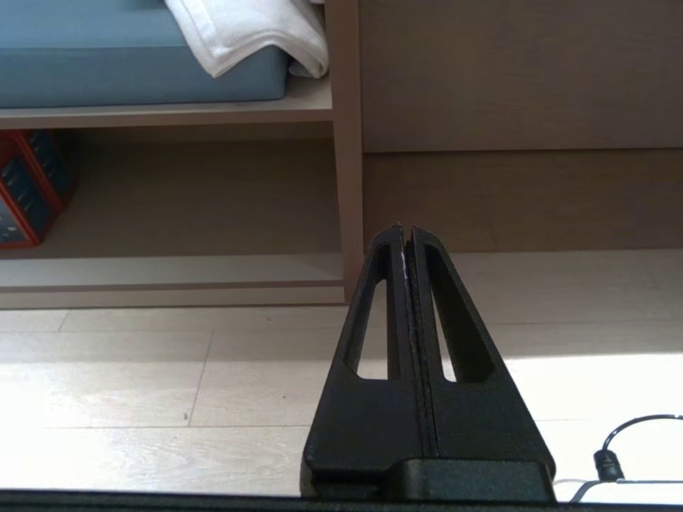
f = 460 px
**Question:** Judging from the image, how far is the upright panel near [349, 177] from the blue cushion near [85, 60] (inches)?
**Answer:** 15.1 inches

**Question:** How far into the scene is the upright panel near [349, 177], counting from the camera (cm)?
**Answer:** 71.4 centimeters

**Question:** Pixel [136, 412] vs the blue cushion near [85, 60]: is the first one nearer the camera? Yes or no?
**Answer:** no

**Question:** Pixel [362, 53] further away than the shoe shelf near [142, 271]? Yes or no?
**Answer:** yes

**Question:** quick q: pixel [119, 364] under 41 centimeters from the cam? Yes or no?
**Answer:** no

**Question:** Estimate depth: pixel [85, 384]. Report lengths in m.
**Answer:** 0.841 meters

